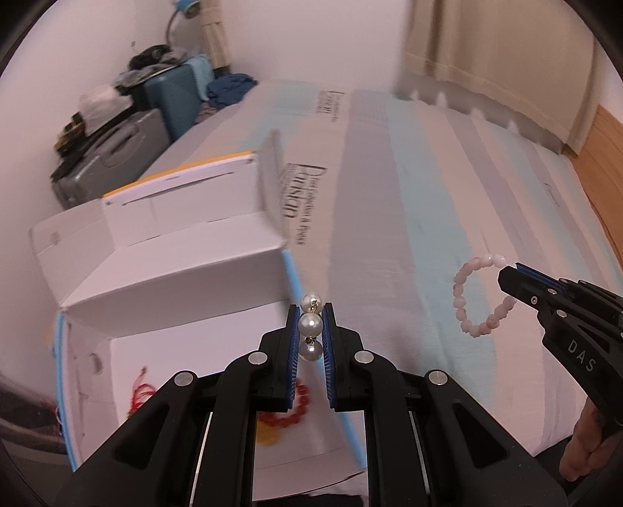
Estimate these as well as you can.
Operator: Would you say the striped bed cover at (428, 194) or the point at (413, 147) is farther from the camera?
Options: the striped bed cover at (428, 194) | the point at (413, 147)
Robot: the point at (413, 147)
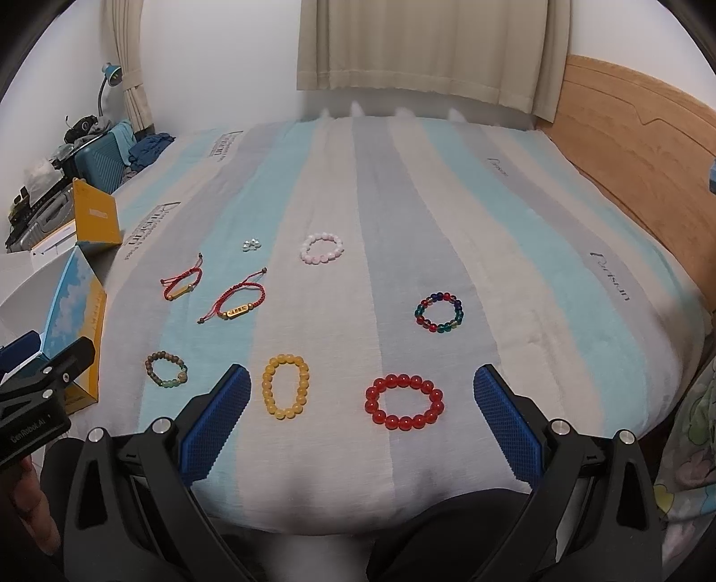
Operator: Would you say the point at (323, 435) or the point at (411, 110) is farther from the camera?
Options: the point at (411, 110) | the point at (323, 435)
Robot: the point at (411, 110)
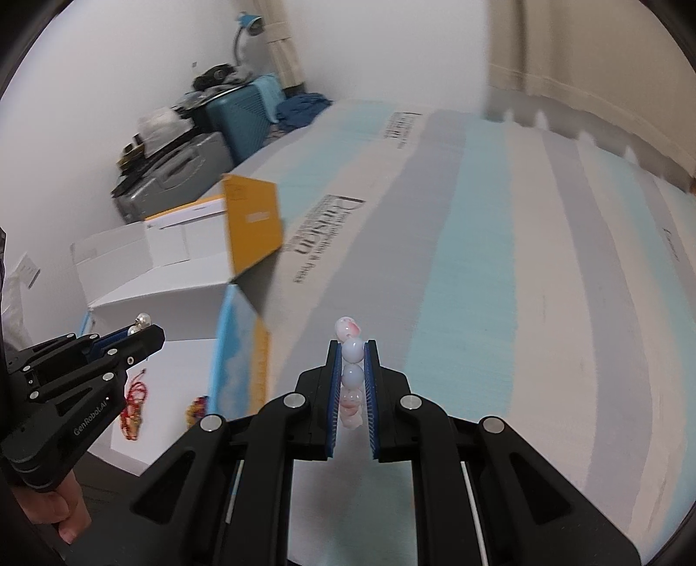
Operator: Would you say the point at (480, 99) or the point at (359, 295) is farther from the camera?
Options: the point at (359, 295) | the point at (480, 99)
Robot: the point at (480, 99)
